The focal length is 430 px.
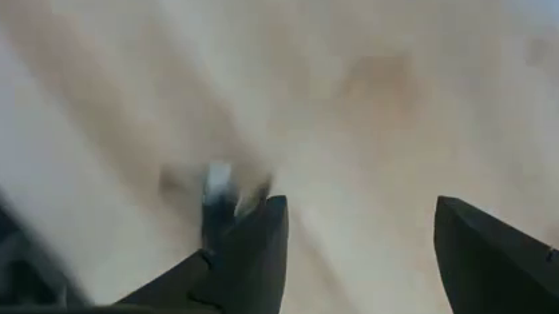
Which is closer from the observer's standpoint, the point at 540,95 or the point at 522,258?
the point at 522,258

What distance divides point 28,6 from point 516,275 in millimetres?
242

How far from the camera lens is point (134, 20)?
216mm

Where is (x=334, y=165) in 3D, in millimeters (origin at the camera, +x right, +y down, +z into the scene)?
(29, 4, 222)

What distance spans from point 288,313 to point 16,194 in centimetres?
16.4

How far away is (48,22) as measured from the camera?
0.736 feet

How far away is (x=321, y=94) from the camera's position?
0.212 m

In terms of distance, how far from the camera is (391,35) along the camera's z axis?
0.198m

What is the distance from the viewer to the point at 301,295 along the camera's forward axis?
24.8 cm

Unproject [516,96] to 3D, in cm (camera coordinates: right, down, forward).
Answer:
(11.4, -2.9, 19.7)

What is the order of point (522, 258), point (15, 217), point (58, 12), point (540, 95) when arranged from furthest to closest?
point (15, 217) > point (58, 12) > point (540, 95) > point (522, 258)

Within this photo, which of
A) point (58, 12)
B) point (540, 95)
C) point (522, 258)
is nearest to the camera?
point (522, 258)

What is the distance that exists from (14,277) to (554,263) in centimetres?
26.1

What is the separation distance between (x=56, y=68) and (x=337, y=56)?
141 mm

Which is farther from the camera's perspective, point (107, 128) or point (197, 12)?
point (107, 128)

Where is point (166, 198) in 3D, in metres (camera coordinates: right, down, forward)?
(-0.059, 0.022, 0.241)

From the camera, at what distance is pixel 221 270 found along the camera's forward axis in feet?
0.227

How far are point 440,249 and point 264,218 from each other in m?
0.043

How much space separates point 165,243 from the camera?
0.249 meters

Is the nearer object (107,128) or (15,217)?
(107,128)

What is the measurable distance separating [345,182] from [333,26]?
7.8cm

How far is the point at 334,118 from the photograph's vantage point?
215 mm

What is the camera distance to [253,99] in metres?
0.218
